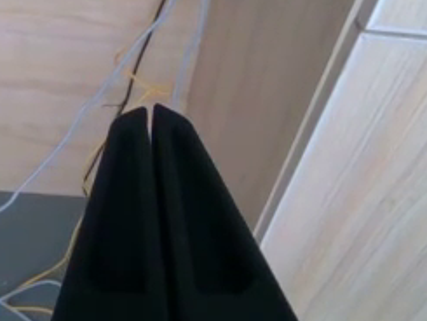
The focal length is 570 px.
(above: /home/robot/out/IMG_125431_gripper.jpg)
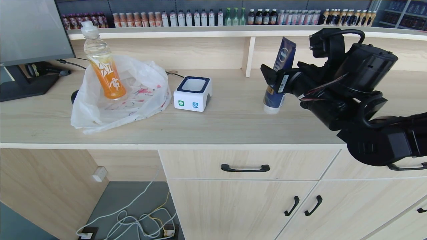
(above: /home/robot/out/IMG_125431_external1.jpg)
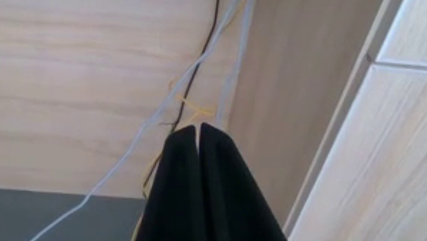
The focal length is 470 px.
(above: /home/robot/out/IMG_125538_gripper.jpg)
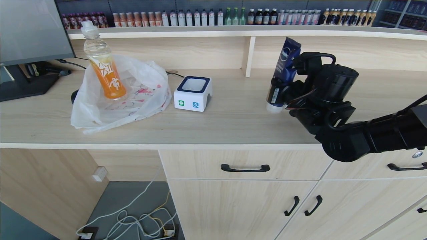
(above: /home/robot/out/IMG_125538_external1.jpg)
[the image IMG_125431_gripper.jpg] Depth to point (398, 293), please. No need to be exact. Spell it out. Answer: Sixty-seven centimetres.
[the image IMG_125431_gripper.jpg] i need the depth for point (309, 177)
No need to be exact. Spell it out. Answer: Fifty-two centimetres.
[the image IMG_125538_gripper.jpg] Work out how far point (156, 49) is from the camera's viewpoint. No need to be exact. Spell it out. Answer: Ninety-six centimetres.
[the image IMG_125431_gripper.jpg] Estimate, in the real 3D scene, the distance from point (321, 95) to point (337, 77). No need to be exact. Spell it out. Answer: Three centimetres.
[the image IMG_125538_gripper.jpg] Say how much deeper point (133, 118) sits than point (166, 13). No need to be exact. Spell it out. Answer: Seventeen centimetres.
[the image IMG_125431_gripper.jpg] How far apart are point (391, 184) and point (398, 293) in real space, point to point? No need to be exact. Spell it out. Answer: Nineteen centimetres.
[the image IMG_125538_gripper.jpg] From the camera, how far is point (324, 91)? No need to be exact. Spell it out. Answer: Fifty-one centimetres.
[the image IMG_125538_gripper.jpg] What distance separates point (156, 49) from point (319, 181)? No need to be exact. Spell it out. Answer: Fifty-four centimetres.
